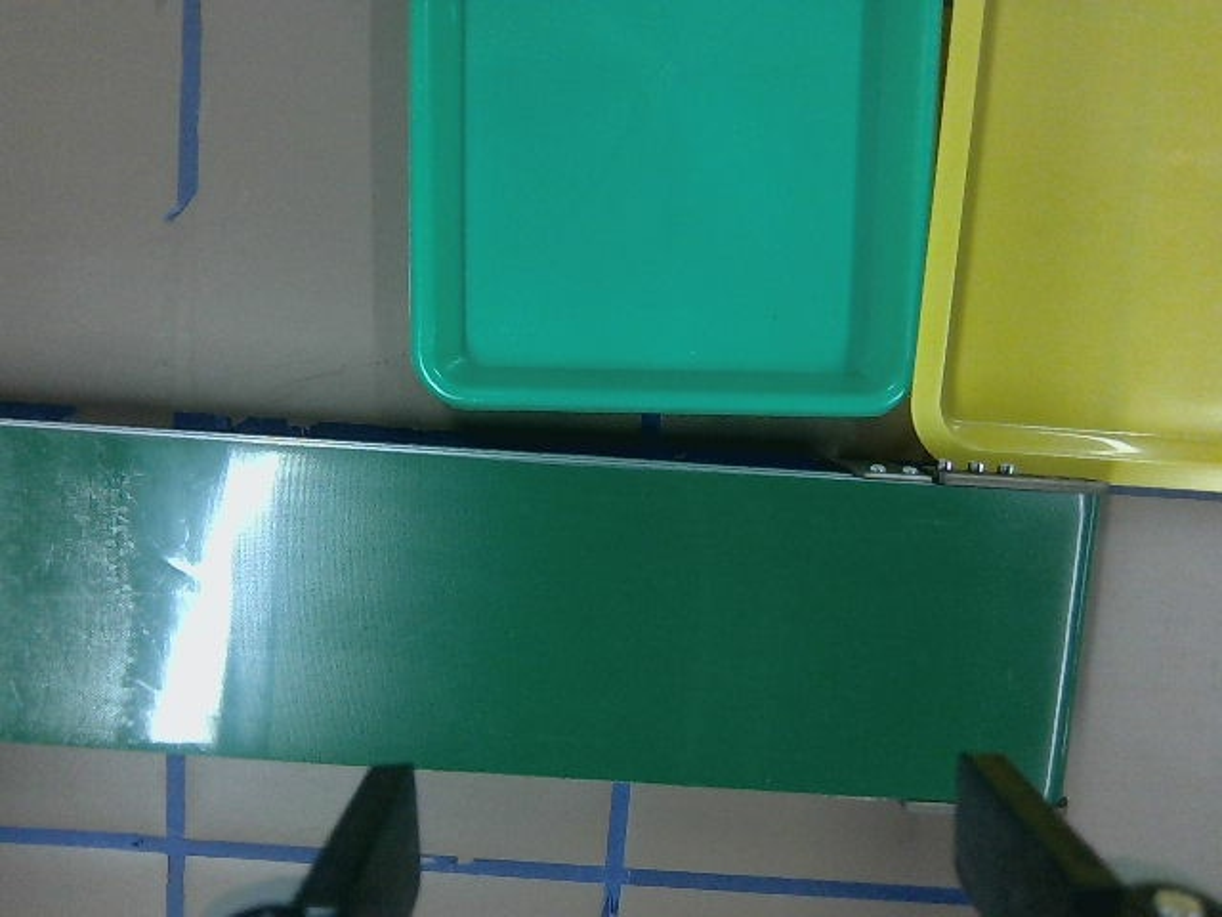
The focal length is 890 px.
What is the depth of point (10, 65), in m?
0.45
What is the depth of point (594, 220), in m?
0.45
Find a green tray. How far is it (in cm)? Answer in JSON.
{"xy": [673, 191], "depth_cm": 45.1}
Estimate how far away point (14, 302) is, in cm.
46.0
